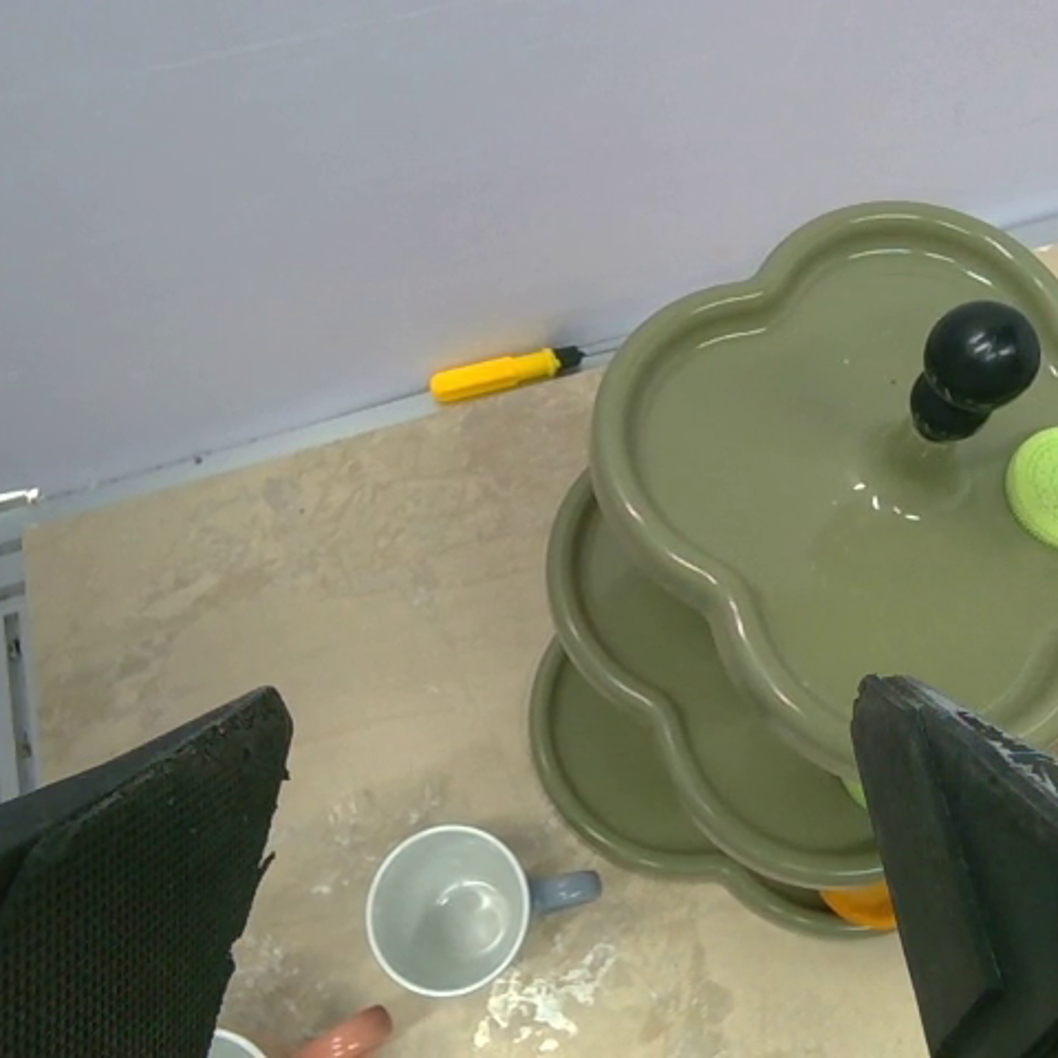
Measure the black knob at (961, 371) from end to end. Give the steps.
Actual size ~ 3.8 cm
Edge pixels: (913, 411), (1025, 319)
Size in the image = sqrt((1025 - 913)**2 + (411 - 319)**2) = 145 px
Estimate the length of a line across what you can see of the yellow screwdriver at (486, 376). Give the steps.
Actual size ~ 10.2 cm
Edge pixels: (430, 390), (582, 355)
Size in the image = sqrt((582 - 430)**2 + (390 - 355)**2) = 156 px
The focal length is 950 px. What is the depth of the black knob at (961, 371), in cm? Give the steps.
Depth = focal length * actual size / size in the image = 950 * 3.8 / 145 = 24.9 cm
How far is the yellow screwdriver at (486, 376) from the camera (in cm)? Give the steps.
Depth = focal length * actual size / size in the image = 950 * 10.2 / 156 = 62.1 cm
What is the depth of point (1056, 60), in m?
0.569
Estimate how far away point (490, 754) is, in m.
0.510
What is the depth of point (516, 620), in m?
0.543
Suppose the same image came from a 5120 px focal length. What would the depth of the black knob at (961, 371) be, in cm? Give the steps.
Depth = focal length * actual size / size in the image = 5120 * 3.8 / 145 = 134.2 cm
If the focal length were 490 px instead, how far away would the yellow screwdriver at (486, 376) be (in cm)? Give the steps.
Depth = focal length * actual size / size in the image = 490 * 10.2 / 156 = 32.0 cm
